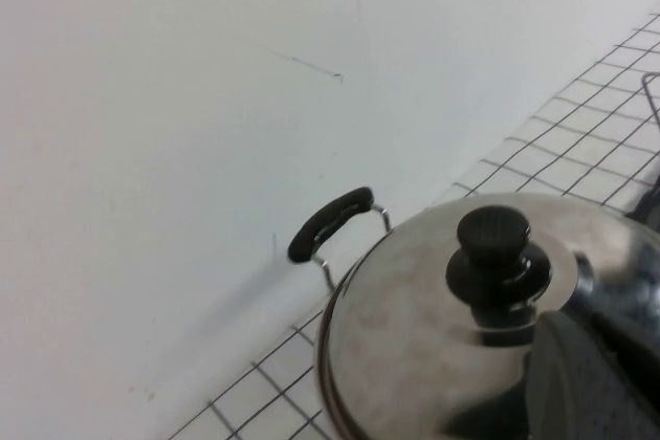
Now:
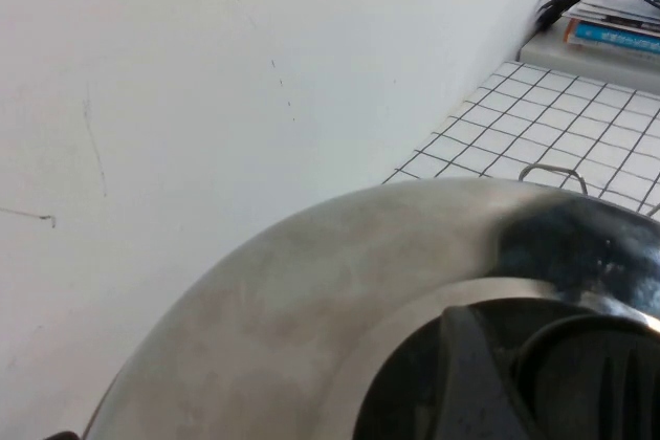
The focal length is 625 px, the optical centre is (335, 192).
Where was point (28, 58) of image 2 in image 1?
out of view
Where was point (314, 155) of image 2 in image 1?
[512, 44]
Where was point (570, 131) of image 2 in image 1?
out of view
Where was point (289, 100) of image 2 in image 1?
out of view
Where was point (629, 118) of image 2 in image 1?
out of view
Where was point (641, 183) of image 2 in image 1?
out of view
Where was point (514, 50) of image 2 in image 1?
out of view
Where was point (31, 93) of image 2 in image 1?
out of view
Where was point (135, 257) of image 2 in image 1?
[384, 113]
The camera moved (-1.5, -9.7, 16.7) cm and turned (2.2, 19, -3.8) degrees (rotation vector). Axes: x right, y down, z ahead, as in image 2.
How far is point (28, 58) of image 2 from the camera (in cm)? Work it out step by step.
Match in image 1: out of view, so can't triangulate
Depth by eye ≈ 30.3 cm
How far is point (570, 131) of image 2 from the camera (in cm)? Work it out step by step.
Match in image 1: out of view, so can't triangulate
Depth by eye ≈ 79.2 cm
